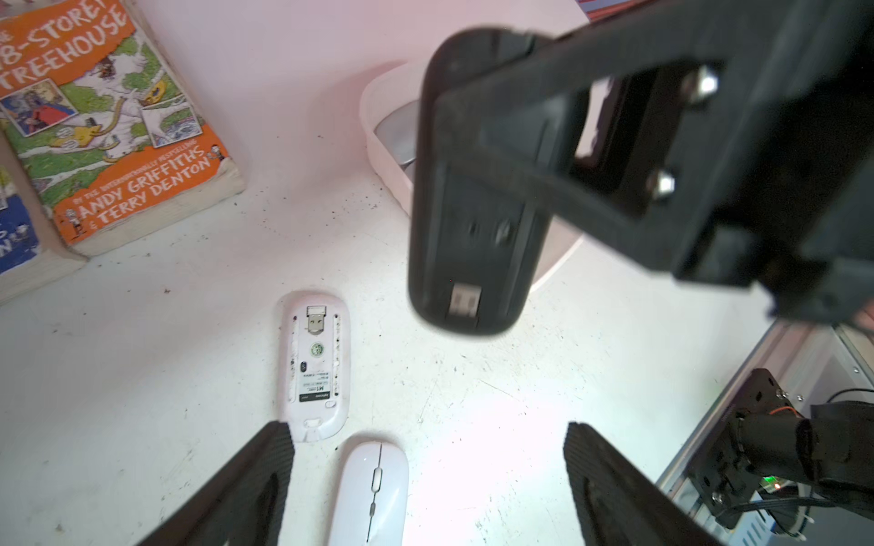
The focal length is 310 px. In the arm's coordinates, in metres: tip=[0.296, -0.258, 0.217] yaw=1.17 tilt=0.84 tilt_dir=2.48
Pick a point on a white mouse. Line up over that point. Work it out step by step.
White mouse: pixel (374, 480)
Where the gripper would land: (377, 400)
Gap right in the image ≈ 0.000 m
Gap up in the image ≈ -0.056 m
Image right, in the arm's axes = (cos(yaw), sin(yaw)) = (cos(1.17), sin(1.17)) = (0.390, 0.921)
Image up, in the arm's axes = (-sin(yaw), cos(yaw)) = (-0.921, 0.390)
Move = gap right * image right + gap up * image up = 0.000 * (0.390, 0.921) + (-0.056) * (-0.921, 0.390) = (0.052, -0.022) m
Target = tip + move = (0.296, -0.258) + (0.052, -0.022) = (0.348, -0.280) m
Length of the move = sqrt(0.052^2 + (-0.022)^2) = 0.056 m
Lined up before moving (within 0.02 m)? 0.056 >= 0.02, so no
